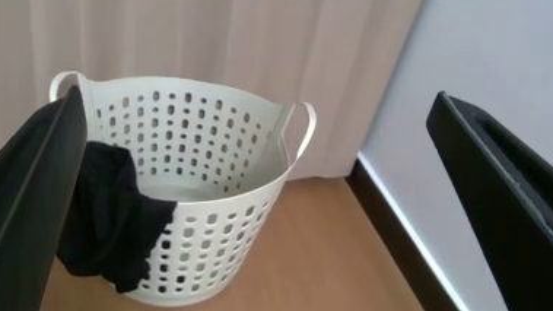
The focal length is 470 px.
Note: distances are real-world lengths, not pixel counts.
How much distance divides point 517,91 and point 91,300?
87.7cm

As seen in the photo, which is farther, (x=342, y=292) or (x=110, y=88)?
(x=342, y=292)

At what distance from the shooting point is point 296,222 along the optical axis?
122.1 cm

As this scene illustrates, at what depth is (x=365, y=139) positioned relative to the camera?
4.279ft

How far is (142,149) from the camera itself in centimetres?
107.5

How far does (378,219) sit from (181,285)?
22.49 inches

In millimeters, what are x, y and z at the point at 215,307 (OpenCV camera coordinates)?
(-126, 308, 978)

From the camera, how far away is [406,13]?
1047 mm

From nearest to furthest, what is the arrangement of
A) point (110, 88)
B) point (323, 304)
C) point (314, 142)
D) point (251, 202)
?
point (251, 202) → point (110, 88) → point (323, 304) → point (314, 142)

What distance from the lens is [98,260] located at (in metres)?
0.722

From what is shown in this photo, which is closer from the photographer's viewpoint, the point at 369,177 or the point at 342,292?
the point at 342,292

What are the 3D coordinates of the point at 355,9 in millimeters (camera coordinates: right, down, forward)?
(163, -305, 1005)

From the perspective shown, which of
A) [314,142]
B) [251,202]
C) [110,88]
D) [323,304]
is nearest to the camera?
[251,202]

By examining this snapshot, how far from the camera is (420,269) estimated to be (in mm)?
1112

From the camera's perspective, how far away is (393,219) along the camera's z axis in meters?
1.203

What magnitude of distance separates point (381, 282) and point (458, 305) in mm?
174

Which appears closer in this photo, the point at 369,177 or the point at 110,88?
the point at 110,88

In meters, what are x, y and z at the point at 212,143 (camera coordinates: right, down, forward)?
(-0.149, -0.027, 1.095)

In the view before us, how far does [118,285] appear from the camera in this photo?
2.549ft

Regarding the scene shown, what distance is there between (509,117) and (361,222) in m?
0.501

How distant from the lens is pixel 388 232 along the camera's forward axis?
1214 mm

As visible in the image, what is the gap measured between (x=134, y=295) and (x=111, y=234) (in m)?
0.258

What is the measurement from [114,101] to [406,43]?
0.667 meters
